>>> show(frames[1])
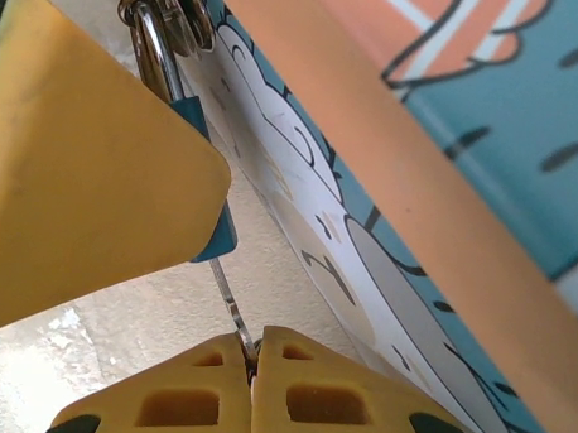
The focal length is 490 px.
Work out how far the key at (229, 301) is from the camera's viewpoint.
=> 130 millimetres
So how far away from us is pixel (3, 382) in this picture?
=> 139 millimetres
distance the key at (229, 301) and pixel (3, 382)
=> 72 millimetres
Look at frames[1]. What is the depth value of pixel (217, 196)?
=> 77 millimetres
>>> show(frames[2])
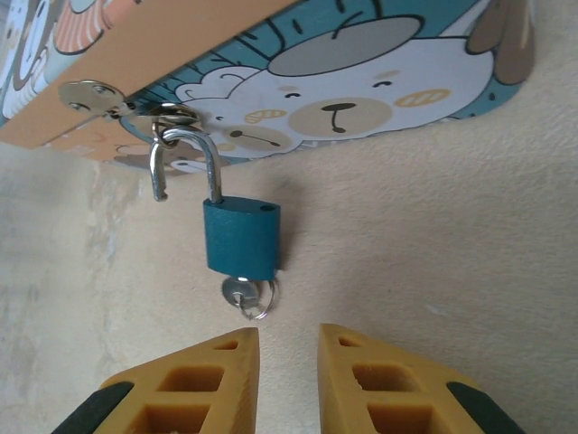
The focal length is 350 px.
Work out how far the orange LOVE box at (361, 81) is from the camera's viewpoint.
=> 77 millimetres
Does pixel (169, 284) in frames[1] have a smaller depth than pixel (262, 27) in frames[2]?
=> No
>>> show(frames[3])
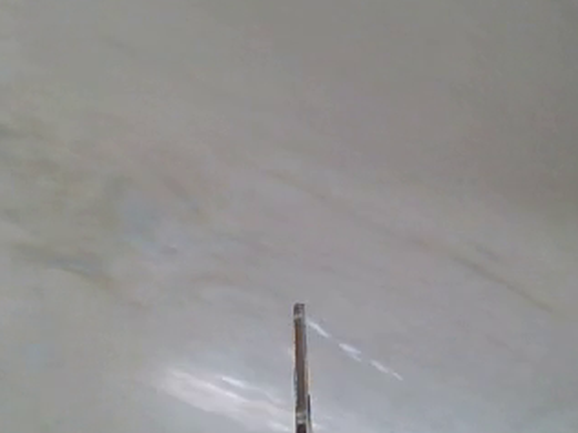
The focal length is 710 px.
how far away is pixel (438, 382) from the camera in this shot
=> 164 millimetres
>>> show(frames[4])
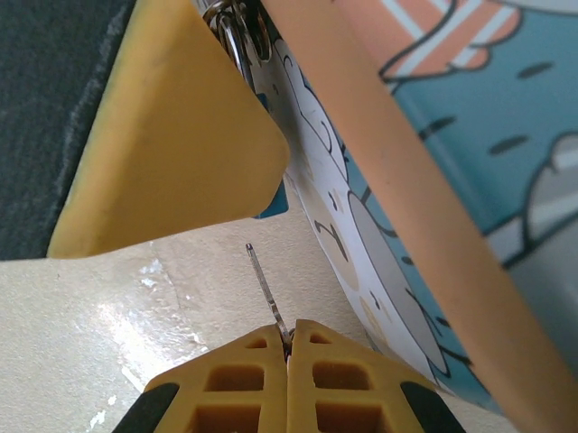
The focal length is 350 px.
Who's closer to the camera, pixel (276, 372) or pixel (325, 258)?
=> Pixel (276, 372)
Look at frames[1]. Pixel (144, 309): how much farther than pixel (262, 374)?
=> 60 millimetres
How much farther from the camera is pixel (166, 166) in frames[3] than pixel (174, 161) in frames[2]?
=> 46 millimetres
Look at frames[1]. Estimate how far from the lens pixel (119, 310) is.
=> 137 millimetres
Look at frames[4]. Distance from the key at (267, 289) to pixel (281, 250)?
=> 15 millimetres
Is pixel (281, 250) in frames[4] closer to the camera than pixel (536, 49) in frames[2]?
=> No
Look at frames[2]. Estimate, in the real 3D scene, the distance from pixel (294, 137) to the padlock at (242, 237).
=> 35 millimetres
